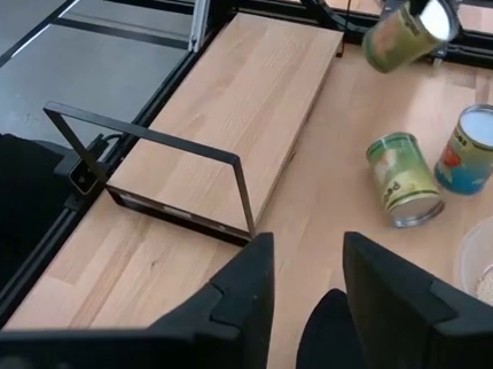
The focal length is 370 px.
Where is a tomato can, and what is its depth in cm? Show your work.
Pixel: (405, 36)
Edge pixels: (396, 9), (422, 55)
Span in the image = √((422 - 396)² + (55 - 9)²) = 53 px
Physical span ≈ 6.3 cm
Distance from the camera = focal length × physical span / span in the image = 370 × 6.3 / 53 = 44.0 cm
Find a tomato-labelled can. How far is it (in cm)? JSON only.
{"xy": [486, 133], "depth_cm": 41.7}
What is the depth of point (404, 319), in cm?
6.8
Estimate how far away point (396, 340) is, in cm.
7.2
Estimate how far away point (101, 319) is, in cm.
41.1
